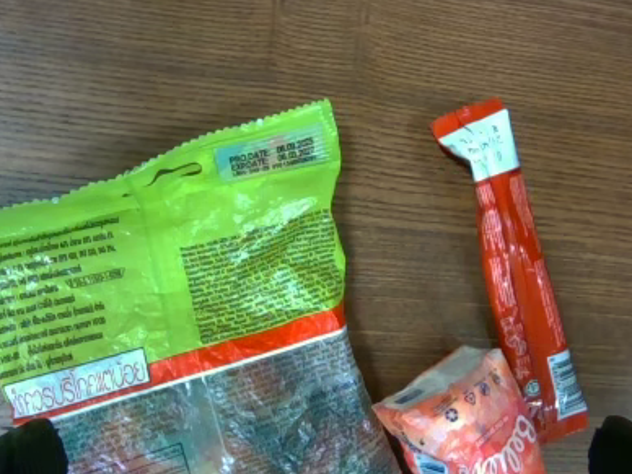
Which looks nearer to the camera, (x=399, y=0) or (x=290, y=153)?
(x=290, y=153)

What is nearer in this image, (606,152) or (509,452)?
(509,452)

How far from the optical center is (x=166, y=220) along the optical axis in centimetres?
19.2

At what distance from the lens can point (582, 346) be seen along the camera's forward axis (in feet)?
0.780

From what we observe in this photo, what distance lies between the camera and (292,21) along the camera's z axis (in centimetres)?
22.4

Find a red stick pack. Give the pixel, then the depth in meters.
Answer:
[517, 276], 0.221 meters

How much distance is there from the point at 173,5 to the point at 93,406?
157 millimetres

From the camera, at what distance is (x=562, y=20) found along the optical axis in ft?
0.793

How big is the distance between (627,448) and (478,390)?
108 mm

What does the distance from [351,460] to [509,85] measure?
0.569ft

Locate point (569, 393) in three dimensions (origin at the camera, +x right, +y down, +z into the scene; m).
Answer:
(0.112, 0.069, 0.228)

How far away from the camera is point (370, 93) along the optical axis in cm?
22.8

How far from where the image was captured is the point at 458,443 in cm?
17.9

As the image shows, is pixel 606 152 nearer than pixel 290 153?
No

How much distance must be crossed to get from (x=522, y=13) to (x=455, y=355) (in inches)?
6.13

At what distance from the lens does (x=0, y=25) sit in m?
0.209

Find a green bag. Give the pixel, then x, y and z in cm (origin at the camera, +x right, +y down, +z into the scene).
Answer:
[168, 324], at (-5.2, 3.1, 18.8)

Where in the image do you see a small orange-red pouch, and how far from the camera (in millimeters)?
[476, 461], 179 millimeters

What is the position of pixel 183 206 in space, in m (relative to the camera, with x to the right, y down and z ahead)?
(-0.048, -0.011, 0.193)

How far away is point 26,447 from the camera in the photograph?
0.277 ft
